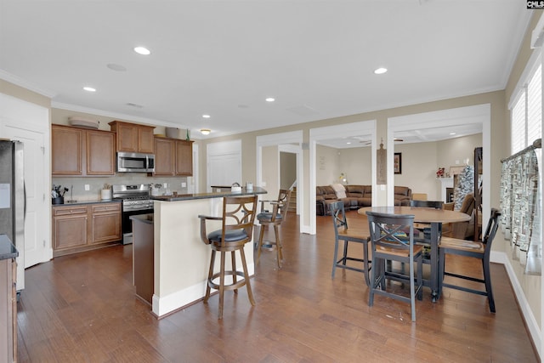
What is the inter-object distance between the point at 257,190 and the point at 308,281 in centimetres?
136

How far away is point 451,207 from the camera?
506cm

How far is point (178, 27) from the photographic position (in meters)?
2.34

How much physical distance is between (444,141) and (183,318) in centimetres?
1000

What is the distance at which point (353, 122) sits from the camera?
5.29 meters

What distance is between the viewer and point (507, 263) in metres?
3.53

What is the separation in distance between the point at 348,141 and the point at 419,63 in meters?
6.92

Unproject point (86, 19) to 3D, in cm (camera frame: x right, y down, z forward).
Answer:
(-157, -137, 222)

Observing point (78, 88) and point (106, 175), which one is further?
point (106, 175)

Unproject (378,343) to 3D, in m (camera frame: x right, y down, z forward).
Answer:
(0.82, 1.24, 2.01)

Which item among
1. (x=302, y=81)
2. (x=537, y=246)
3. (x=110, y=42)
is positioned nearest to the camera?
(x=537, y=246)

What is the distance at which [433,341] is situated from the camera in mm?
2031

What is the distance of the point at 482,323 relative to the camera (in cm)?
227

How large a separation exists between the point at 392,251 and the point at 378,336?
794 mm

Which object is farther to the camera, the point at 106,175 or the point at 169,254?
the point at 106,175

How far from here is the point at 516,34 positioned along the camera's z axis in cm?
245

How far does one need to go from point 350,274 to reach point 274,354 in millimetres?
1850

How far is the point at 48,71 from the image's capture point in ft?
10.7

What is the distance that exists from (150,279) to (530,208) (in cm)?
309

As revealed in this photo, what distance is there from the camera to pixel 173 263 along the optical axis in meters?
2.49

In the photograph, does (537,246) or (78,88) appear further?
(78,88)

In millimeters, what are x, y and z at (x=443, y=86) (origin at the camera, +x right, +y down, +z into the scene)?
(2486, -1382, 3814)

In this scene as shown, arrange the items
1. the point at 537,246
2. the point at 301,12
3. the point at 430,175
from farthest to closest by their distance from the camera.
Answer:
the point at 430,175 → the point at 301,12 → the point at 537,246
